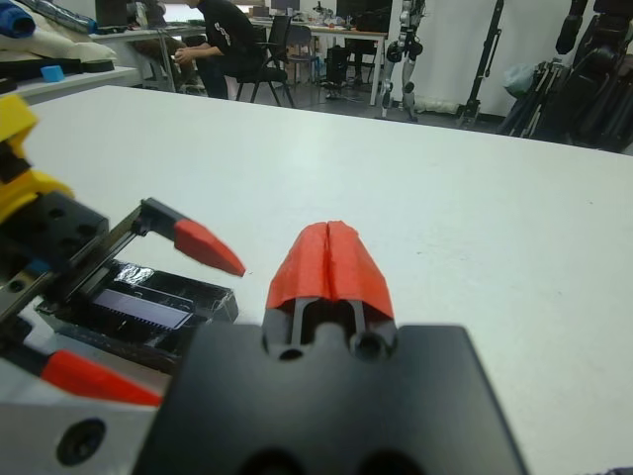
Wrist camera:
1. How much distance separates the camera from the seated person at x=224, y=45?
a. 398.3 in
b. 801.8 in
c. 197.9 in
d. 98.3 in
d
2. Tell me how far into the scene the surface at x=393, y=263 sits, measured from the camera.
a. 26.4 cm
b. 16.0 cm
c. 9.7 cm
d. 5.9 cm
a
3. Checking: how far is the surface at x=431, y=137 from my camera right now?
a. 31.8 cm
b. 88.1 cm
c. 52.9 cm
c
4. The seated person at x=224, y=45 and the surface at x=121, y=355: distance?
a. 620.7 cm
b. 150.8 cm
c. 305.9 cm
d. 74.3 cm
c
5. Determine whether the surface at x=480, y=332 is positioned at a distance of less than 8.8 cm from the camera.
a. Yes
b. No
b
